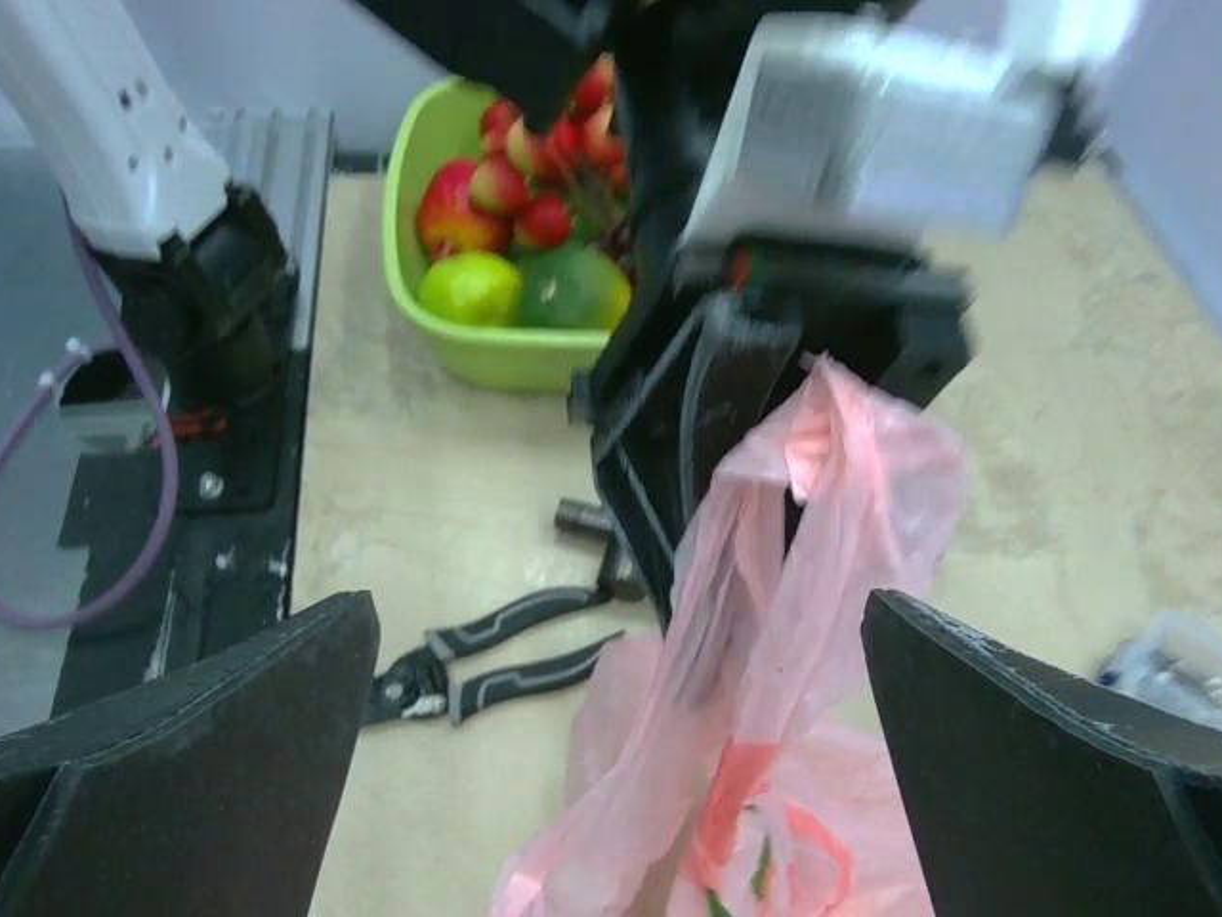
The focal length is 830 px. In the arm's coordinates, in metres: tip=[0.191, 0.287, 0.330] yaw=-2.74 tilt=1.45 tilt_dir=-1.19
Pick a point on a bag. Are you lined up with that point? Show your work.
Bag: pixel (718, 696)
Spot straight below the gripper: (559, 903)
Error right in the image ≈ 0.036 m
Error up in the image ≈ 0.020 m
Image right, in the arm's axes = (cos(yaw), sin(yaw)) = (cos(-2.74), sin(-2.74)) = (-0.920, -0.391)
Image up, in the arm's axes = (-sin(yaw), cos(yaw)) = (0.391, -0.920)
Move = error right × image right + error up × image up = 0.036 × (-0.920, -0.391) + 0.020 × (0.391, -0.920) = (-0.025, -0.032) m
Goal = tip + move = (0.191, 0.287) + (-0.025, -0.032) = (0.166, 0.255) m
Distance to move = √((-0.025)² + (-0.032)²) = 0.041 m
Lined up (within 0.02 m)? 0.041 ≥ 0.02, so no
